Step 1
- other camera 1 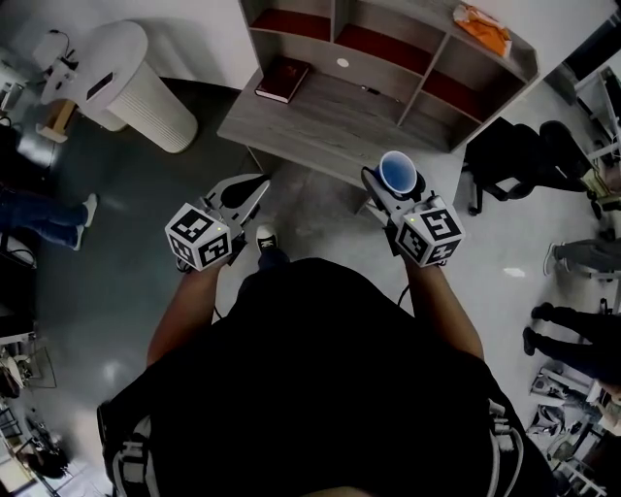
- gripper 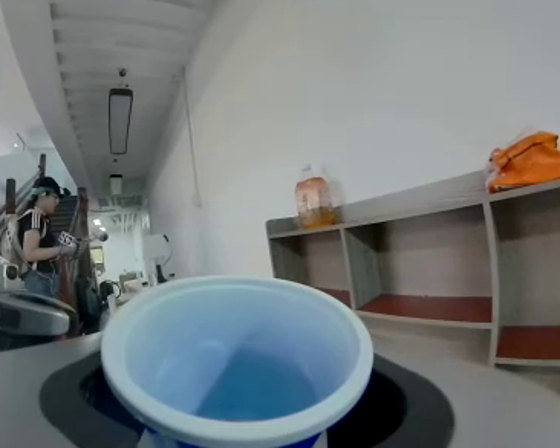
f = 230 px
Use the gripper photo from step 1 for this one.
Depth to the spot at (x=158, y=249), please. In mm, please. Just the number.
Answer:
1565
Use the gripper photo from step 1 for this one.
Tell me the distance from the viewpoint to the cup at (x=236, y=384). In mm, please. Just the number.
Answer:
103
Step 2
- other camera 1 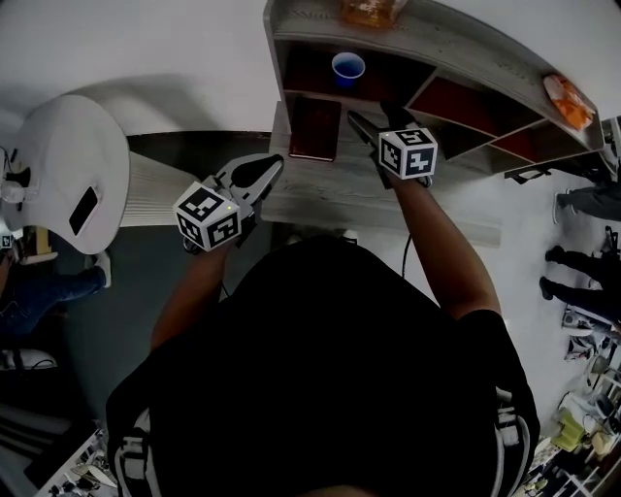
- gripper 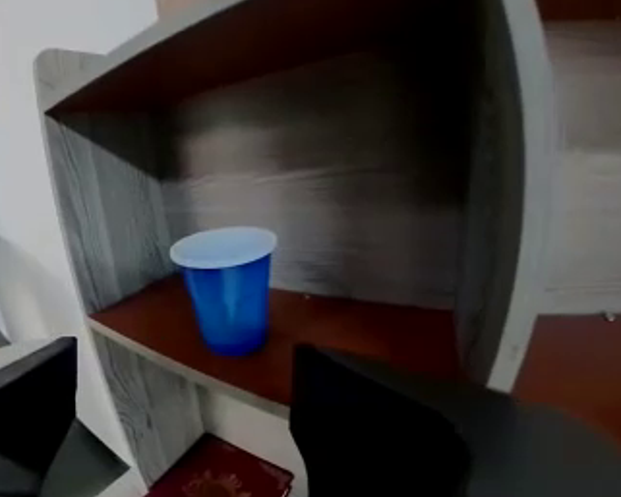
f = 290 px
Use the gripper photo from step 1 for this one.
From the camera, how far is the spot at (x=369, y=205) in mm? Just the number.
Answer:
629
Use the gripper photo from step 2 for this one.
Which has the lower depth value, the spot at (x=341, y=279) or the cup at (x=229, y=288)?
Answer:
cup at (x=229, y=288)
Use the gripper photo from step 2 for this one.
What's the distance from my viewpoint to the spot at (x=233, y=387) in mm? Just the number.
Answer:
177
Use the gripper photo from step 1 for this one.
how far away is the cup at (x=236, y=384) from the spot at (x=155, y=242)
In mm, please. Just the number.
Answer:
1727
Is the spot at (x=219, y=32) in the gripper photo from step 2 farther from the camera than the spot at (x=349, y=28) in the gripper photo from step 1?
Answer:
No.
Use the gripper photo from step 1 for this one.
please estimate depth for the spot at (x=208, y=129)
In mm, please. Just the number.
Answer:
1460
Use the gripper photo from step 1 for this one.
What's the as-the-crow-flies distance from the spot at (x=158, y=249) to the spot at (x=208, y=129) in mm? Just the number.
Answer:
963
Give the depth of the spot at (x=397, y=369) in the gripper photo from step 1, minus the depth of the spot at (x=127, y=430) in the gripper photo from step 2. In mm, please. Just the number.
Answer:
-208
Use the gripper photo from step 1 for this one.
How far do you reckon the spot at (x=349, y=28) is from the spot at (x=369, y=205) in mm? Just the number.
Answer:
547
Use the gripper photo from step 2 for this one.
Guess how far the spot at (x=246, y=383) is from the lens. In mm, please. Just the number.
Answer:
180
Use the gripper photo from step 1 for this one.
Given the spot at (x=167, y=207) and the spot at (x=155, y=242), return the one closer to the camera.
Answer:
spot at (x=155, y=242)
